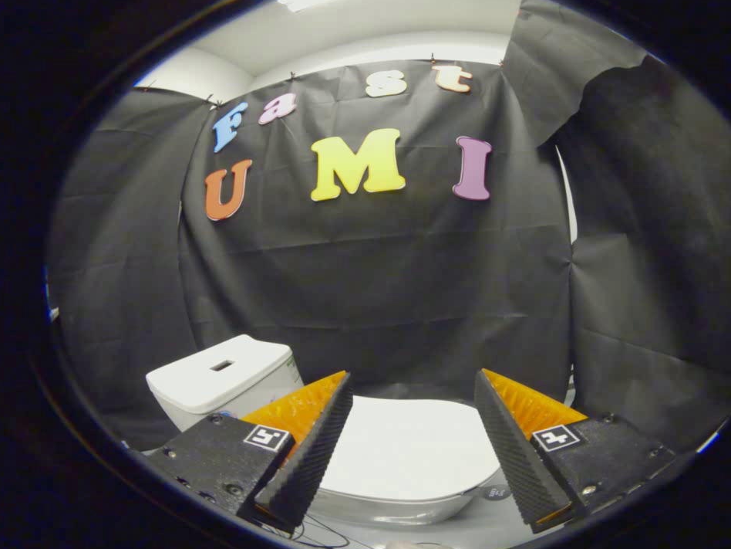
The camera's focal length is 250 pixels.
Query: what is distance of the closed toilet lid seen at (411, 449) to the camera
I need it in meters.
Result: 0.369 meters.
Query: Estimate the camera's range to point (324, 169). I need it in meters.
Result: 0.972 meters.
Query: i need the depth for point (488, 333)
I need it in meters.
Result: 0.947 meters.
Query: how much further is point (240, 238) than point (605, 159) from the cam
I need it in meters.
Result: 0.737 meters.
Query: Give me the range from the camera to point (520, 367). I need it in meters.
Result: 0.842 meters.
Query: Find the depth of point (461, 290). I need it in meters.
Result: 0.965 meters.
